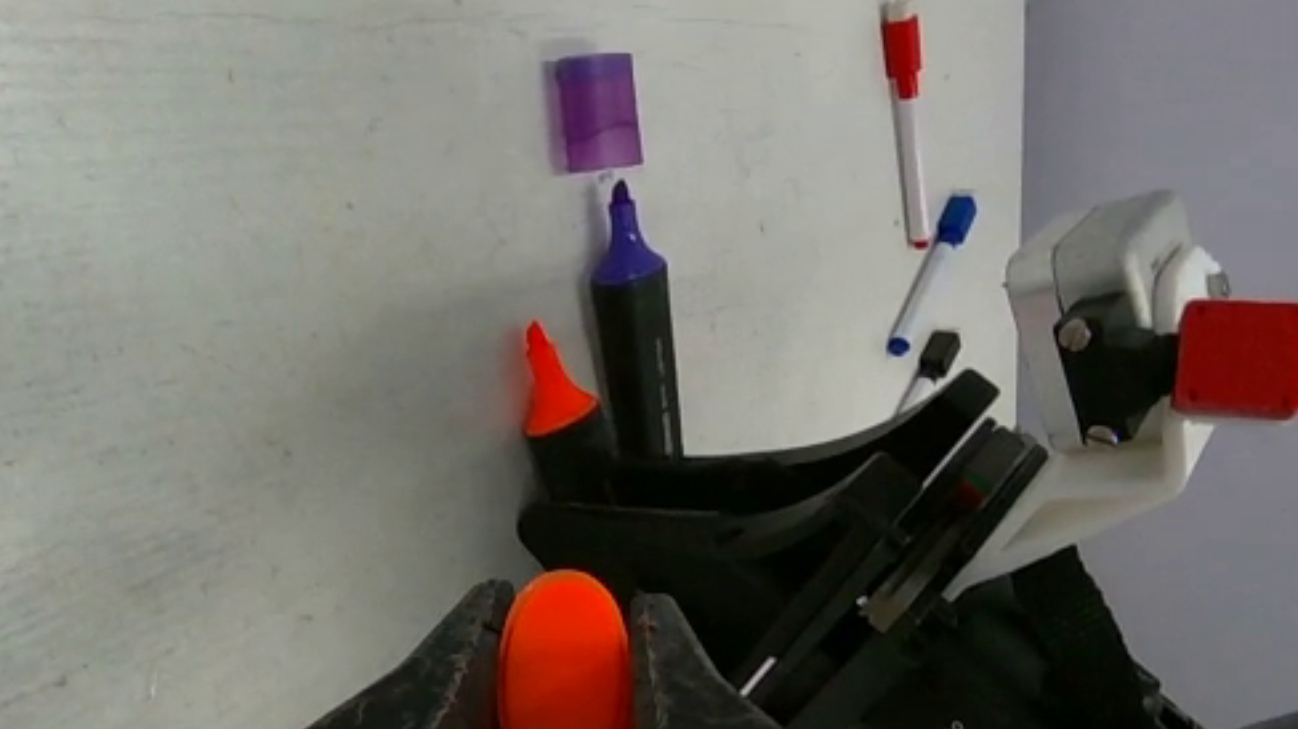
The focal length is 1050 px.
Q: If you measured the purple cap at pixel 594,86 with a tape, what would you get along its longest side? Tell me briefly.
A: Around 0.03 metres long.
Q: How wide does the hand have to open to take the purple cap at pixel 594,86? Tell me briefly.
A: Something like 0.02 metres.
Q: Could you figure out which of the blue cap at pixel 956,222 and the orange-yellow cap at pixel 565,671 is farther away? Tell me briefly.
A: The blue cap is the more distant one.
